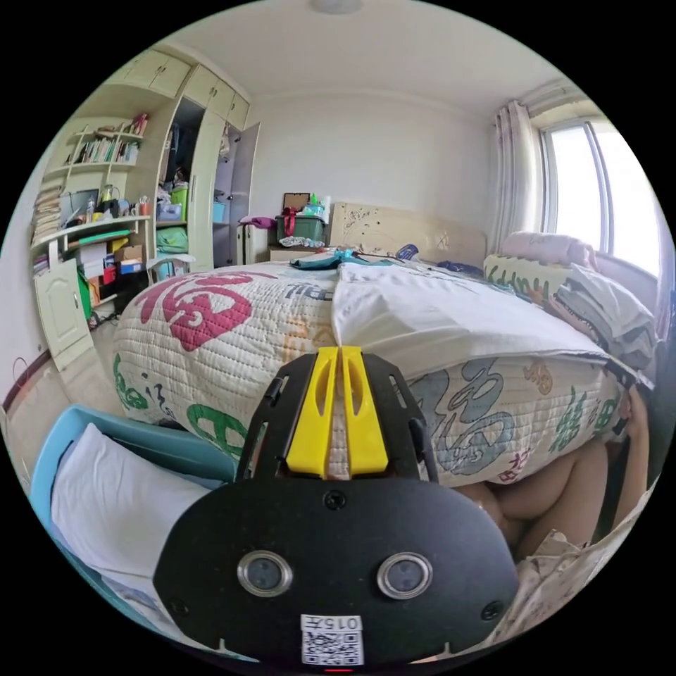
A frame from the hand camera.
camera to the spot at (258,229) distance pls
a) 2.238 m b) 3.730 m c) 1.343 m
b
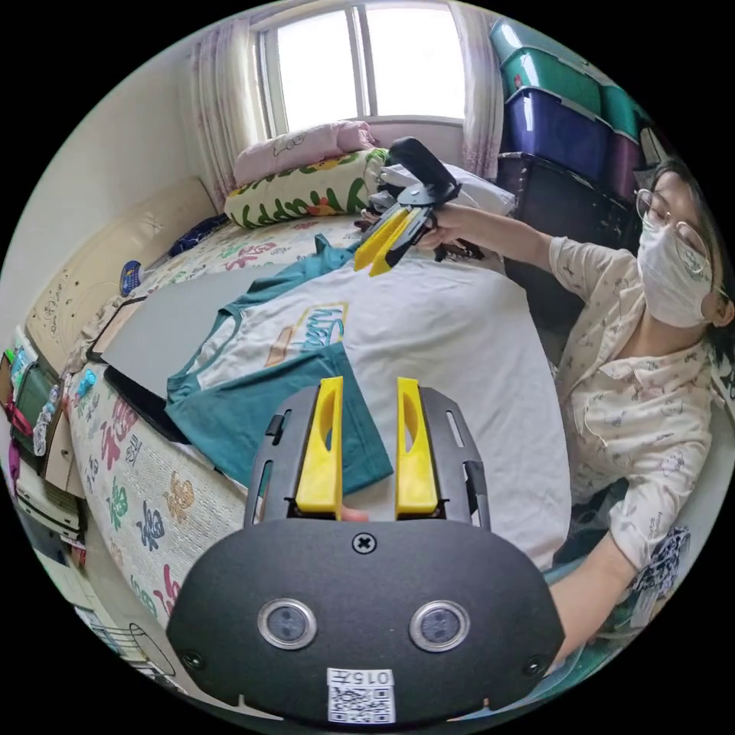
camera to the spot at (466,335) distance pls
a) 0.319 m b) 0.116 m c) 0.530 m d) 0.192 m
c
